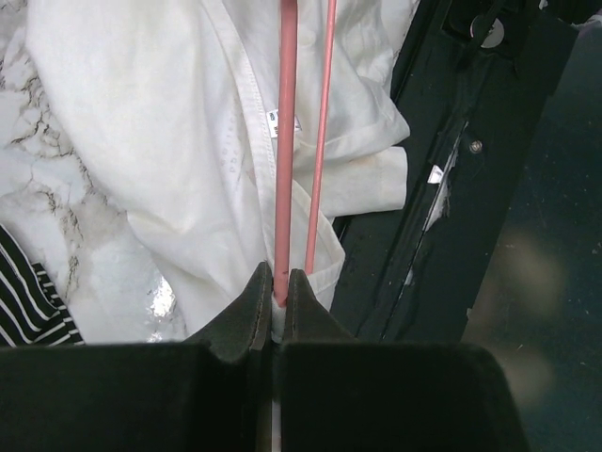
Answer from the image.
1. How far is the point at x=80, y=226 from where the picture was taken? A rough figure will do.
27 centimetres
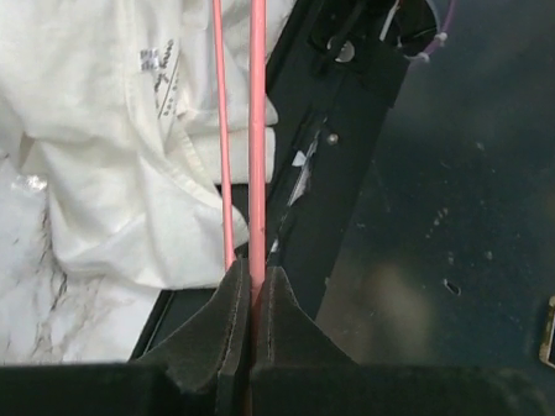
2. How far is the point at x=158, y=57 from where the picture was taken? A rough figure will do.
34 centimetres
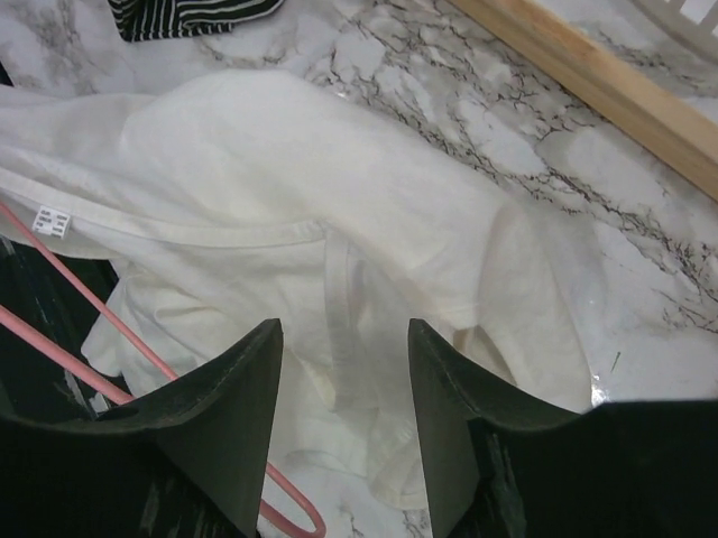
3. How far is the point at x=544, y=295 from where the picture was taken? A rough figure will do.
24 centimetres
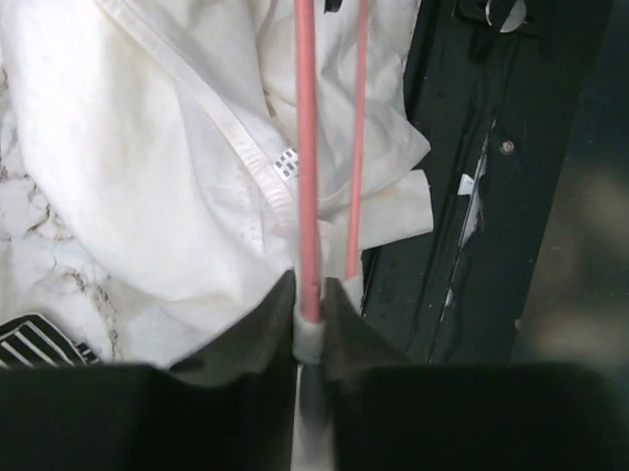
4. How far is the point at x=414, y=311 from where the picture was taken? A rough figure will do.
34 centimetres
